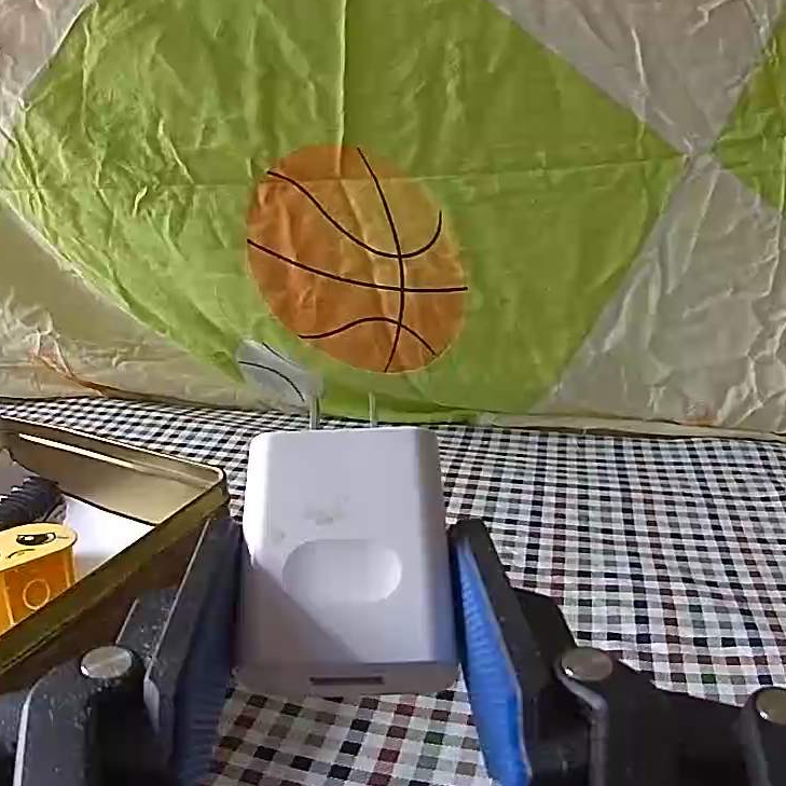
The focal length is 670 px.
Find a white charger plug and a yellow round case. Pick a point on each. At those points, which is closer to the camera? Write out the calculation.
White charger plug: pixel (345, 556), depth: about 10.9 cm
Yellow round case: pixel (11, 578), depth: about 21.9 cm
Comparison: 10.9 < 21.9
Closer: white charger plug
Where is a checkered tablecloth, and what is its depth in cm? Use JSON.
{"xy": [766, 594], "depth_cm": 26.9}
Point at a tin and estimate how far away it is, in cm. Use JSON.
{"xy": [119, 476], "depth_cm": 35.6}
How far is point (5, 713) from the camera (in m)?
0.070
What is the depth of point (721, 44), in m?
0.365
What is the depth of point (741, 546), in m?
0.315
